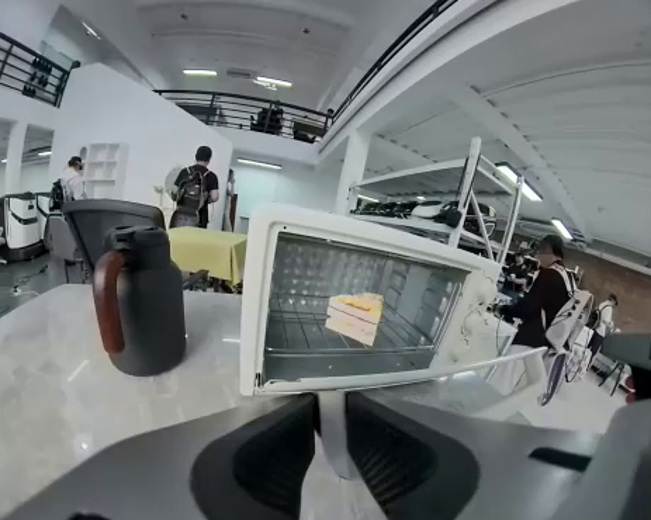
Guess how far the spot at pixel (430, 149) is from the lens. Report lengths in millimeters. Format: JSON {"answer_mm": 3155}
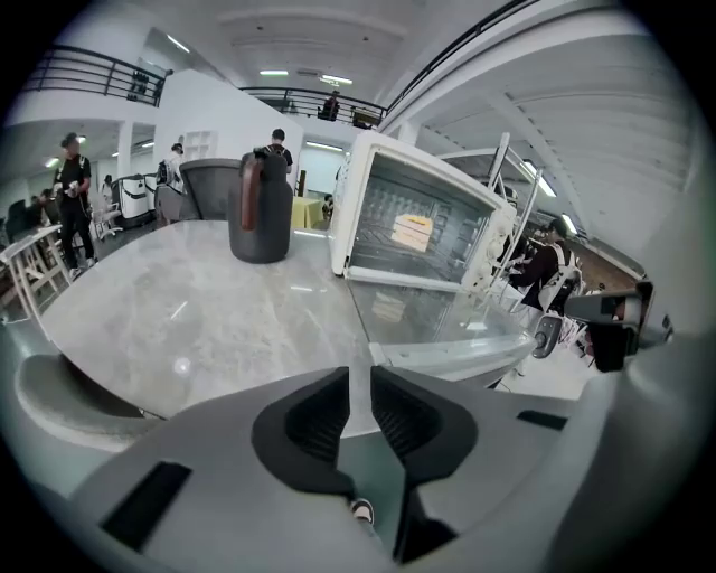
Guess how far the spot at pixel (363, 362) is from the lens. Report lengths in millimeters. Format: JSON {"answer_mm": 190}
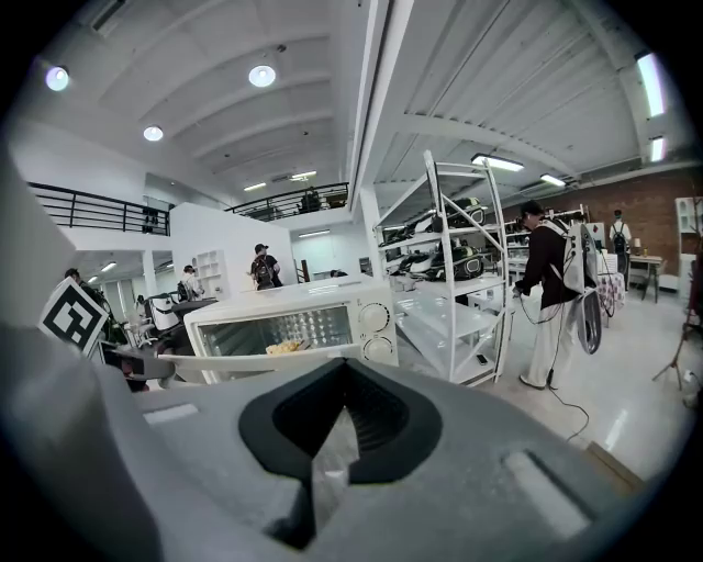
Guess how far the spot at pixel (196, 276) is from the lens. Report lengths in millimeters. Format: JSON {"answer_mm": 3425}
